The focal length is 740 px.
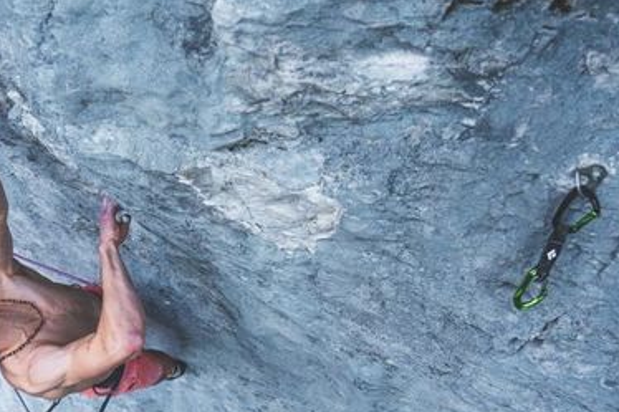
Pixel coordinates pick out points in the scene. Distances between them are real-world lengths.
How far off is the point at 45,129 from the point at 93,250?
80 centimetres

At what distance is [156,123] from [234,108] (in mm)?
258

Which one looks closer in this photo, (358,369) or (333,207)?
(333,207)

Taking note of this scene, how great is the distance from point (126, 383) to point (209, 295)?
622 millimetres

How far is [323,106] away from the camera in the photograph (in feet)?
5.79

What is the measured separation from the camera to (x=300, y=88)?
172 centimetres

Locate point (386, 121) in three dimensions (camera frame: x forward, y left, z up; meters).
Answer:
(1.78, -0.18, 0.20)

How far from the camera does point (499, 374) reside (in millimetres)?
2305

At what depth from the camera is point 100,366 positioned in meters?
2.47

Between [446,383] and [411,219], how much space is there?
0.74m

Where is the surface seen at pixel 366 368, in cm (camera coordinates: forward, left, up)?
(253, -19, -55)

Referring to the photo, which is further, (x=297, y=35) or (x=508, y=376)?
(x=508, y=376)

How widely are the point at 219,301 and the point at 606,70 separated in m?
1.56

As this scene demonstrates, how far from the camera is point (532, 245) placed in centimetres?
194

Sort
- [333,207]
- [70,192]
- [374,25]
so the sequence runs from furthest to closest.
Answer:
1. [70,192]
2. [333,207]
3. [374,25]

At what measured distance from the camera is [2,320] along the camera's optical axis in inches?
102

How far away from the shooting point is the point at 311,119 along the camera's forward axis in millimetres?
1806

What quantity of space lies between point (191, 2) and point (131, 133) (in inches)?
18.5

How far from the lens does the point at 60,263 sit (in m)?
2.96

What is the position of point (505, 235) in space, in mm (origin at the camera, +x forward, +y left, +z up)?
(1939, -499, -76)

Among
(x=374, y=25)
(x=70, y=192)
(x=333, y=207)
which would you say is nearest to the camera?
(x=374, y=25)

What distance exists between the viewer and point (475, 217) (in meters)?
1.93

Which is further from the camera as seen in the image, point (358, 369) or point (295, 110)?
point (358, 369)
